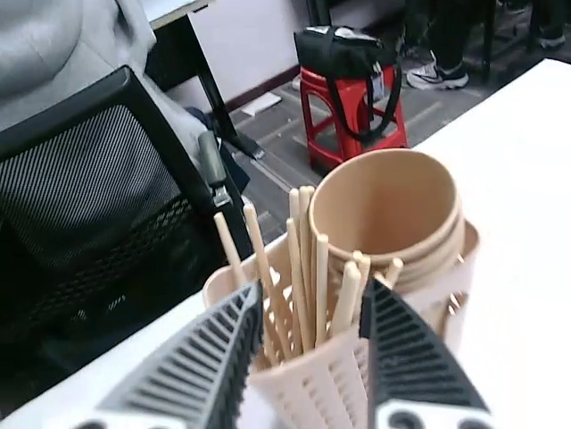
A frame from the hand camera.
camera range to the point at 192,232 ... 0.783 m.
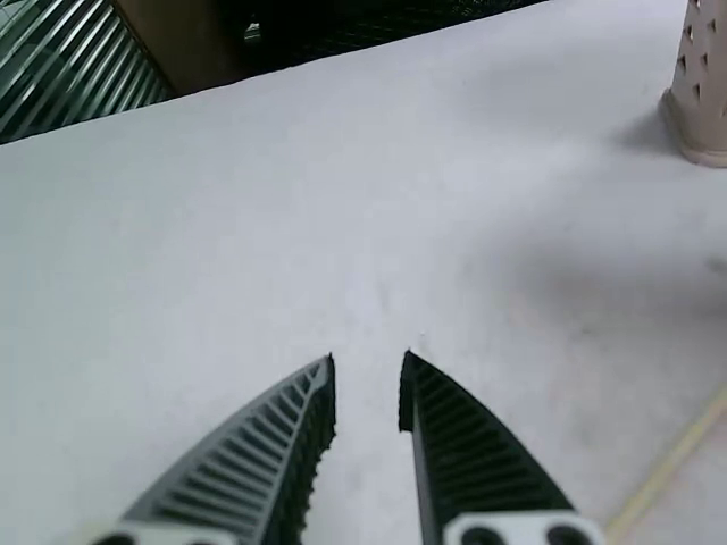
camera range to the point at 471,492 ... 0.088 m.
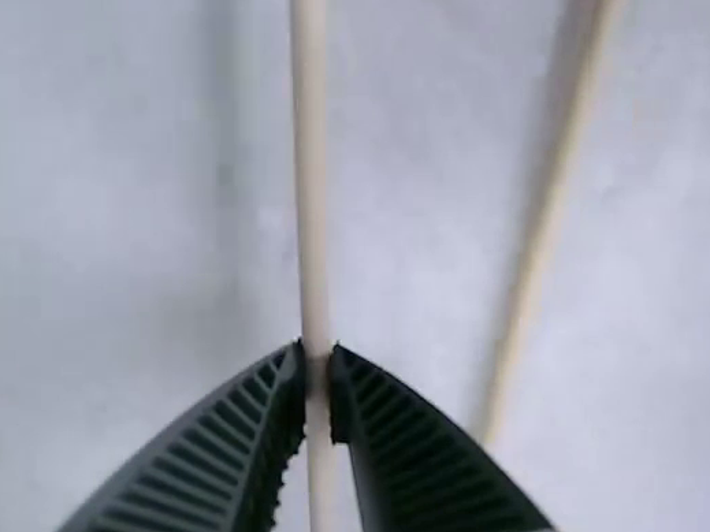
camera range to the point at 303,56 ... 0.121 m.
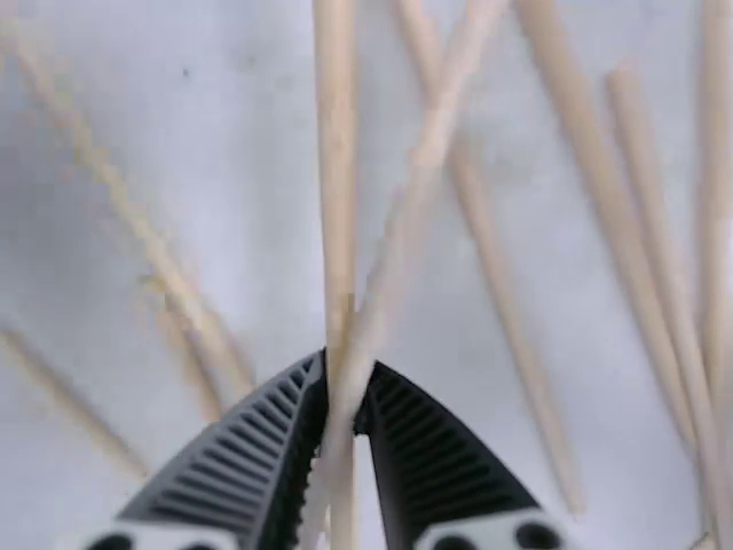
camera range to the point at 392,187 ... 0.127 m.
